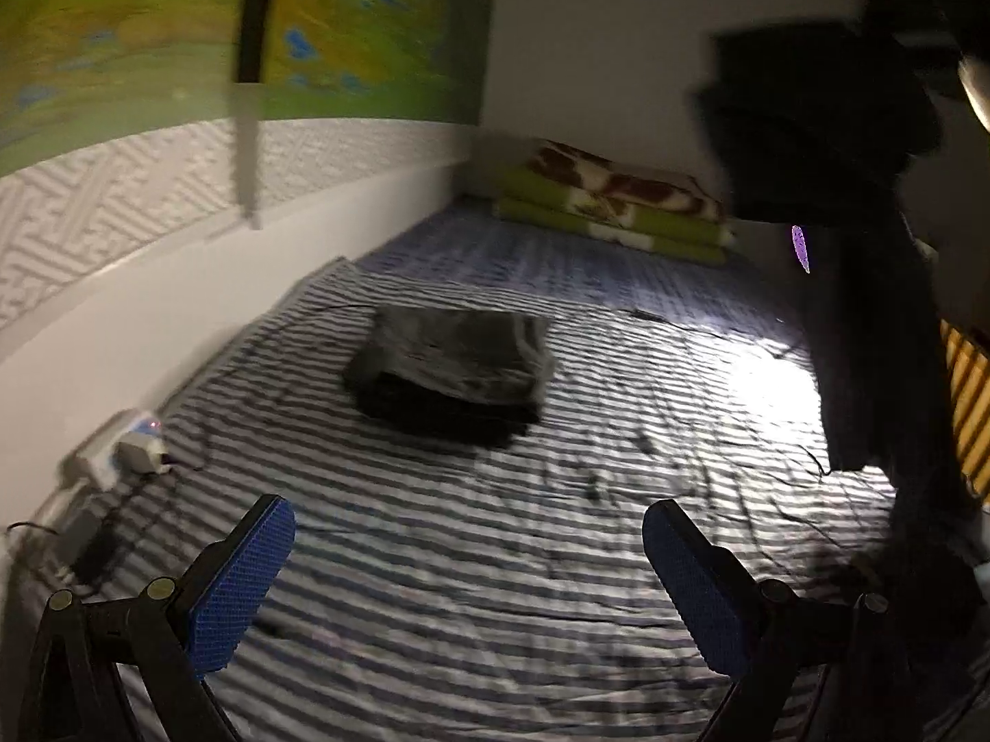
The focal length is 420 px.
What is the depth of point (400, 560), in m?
0.383
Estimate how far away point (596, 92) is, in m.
1.488
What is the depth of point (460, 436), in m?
0.533
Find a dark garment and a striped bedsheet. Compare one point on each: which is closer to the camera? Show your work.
Dark garment: pixel (461, 375), depth ≈ 54.6 cm
Striped bedsheet: pixel (468, 619), depth ≈ 33.6 cm
Comparison: 33.6 < 54.6
Answer: striped bedsheet
